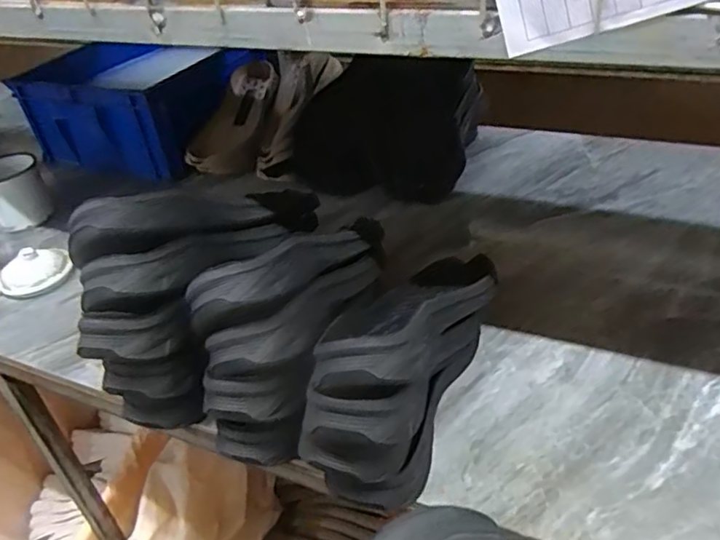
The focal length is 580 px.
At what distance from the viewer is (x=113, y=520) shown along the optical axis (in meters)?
1.019

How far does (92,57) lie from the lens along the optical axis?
1.178 meters

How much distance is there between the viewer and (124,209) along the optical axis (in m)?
0.513

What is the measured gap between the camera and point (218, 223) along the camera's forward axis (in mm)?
609

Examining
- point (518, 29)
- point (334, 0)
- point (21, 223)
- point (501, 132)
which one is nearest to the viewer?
point (518, 29)

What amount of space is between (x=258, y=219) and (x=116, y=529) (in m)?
0.712

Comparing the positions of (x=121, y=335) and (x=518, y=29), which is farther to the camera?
(x=121, y=335)

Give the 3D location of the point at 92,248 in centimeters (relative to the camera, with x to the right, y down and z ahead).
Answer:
(-23.5, -1.9, 51.0)

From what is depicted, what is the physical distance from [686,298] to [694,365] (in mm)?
115

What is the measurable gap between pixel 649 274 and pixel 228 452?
0.548 m

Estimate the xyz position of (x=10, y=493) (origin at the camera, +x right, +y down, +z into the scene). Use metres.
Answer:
(-0.813, 0.519, 1.354)

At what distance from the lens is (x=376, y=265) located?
64.7 cm

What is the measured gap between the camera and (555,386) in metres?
0.607

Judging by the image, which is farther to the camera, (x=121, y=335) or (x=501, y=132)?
(x=501, y=132)

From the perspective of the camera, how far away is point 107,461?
145.4cm

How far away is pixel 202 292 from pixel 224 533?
31.14 inches

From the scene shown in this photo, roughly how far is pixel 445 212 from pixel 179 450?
2.059ft

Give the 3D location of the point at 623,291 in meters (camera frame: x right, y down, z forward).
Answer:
(0.322, 0.026, 0.711)

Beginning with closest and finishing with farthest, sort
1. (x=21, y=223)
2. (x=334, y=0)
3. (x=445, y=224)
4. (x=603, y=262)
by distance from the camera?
(x=334, y=0) < (x=603, y=262) < (x=445, y=224) < (x=21, y=223)

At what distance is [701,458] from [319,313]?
1.215 ft

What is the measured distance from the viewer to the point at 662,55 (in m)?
0.341

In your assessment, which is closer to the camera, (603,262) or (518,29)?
(518,29)

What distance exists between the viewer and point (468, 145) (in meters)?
1.073
